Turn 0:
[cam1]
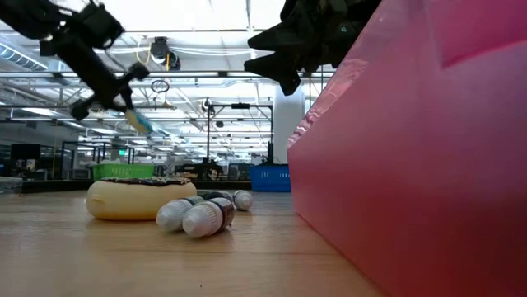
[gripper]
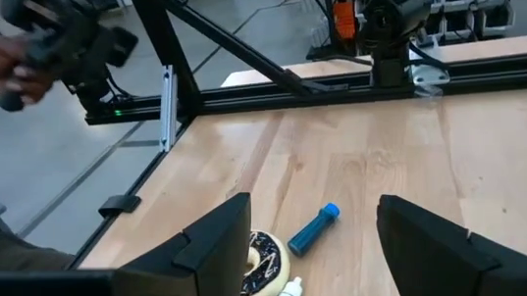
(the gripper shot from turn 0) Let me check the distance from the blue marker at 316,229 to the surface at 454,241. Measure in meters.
0.252 m
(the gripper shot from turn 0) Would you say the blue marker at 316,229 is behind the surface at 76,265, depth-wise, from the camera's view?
no
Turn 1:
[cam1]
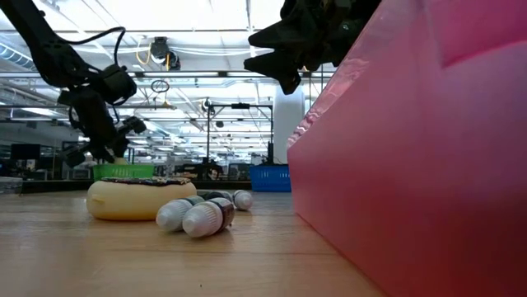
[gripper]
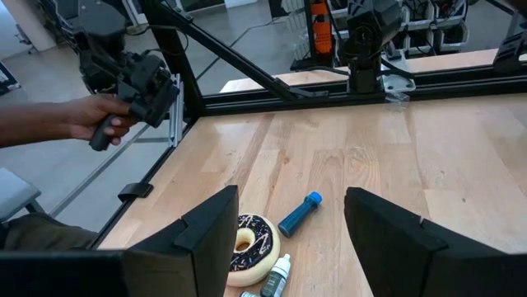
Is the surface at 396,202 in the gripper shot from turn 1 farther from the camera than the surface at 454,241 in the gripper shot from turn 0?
yes
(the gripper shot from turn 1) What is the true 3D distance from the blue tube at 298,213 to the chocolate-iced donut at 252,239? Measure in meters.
0.064 m
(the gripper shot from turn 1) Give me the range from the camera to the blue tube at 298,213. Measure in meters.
0.313 m
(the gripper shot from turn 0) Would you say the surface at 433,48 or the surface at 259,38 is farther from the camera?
the surface at 259,38
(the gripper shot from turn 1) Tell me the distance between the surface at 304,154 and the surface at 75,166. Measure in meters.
2.507 m
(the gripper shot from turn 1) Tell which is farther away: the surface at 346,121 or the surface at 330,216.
the surface at 346,121
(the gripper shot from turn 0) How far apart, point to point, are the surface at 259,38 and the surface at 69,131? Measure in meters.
2.025 m
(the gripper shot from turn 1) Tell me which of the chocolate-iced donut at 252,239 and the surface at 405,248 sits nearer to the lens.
the surface at 405,248
